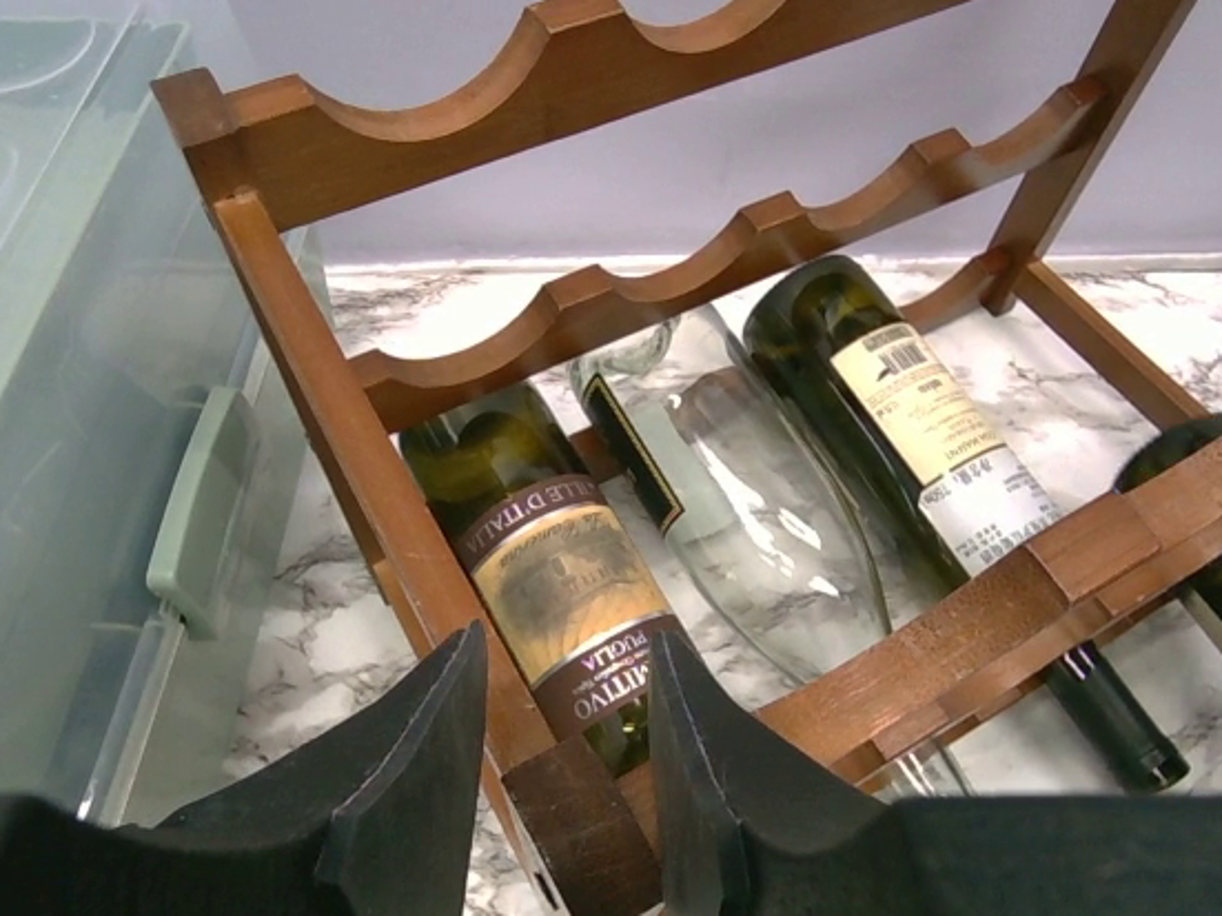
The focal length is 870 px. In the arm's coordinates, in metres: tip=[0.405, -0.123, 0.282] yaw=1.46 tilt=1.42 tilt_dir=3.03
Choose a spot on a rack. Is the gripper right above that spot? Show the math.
Rack: at (280, 154)
Spot straight below the gripper: (570, 904)
Error right in the image ~ -0.080 m
Error up in the image ~ 0.147 m
Image right, in the arm's axes = (cos(yaw), sin(yaw)) = (cos(1.46), sin(1.46)) = (0.111, 0.994)
Image up, in the arm's axes = (-sin(yaw), cos(yaw)) = (-0.994, 0.111)
Move = error right * image right + error up * image up = -0.080 * (0.111, 0.994) + 0.147 * (-0.994, 0.111) = (-0.155, -0.063) m
Goal = tip + move = (0.405, -0.123) + (-0.155, -0.063) = (0.250, -0.186) m
Distance to move = sqrt((-0.155)**2 + (-0.063)**2) = 0.167 m
Lined up (within 0.02 m)? 0.167 >= 0.02, so no
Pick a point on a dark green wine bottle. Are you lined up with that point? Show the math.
Dark green wine bottle: at (577, 606)
Spot straight below the gripper: (570, 904)
Error right in the image ~ 0.001 m
Error up in the image ~ 0.100 m
Image right, in the arm's axes = (cos(yaw), sin(yaw)) = (cos(1.46), sin(1.46)) = (0.111, 0.994)
Image up, in the arm's axes = (-sin(yaw), cos(yaw)) = (-0.994, 0.111)
Move = error right * image right + error up * image up = 0.001 * (0.111, 0.994) + 0.100 * (-0.994, 0.111) = (-0.099, 0.012) m
Goal = tip + move = (0.405, -0.123) + (-0.099, 0.012) = (0.306, -0.111) m
Distance to move = sqrt((-0.099)**2 + 0.012**2) = 0.100 m
Lined up (within 0.02 m)? 0.100 >= 0.02, so no
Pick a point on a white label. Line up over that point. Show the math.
White label: at (985, 506)
Spot straight below the gripper: (570, 904)
Error right in the image ~ 0.184 m
Error up in the image ~ 0.154 m
Image right, in the arm's axes = (cos(yaw), sin(yaw)) = (cos(1.46), sin(1.46)) = (0.111, 0.994)
Image up, in the arm's axes = (-sin(yaw), cos(yaw)) = (-0.994, 0.111)
Move = error right * image right + error up * image up = 0.184 * (0.111, 0.994) + 0.154 * (-0.994, 0.111) = (-0.133, 0.200) m
Goal = tip + move = (0.405, -0.123) + (-0.133, 0.200) = (0.272, 0.077) m
Distance to move = sqrt((-0.133)**2 + 0.200**2) = 0.240 m
Lined up already (within 0.02 m)? 0.240 >= 0.02, so no
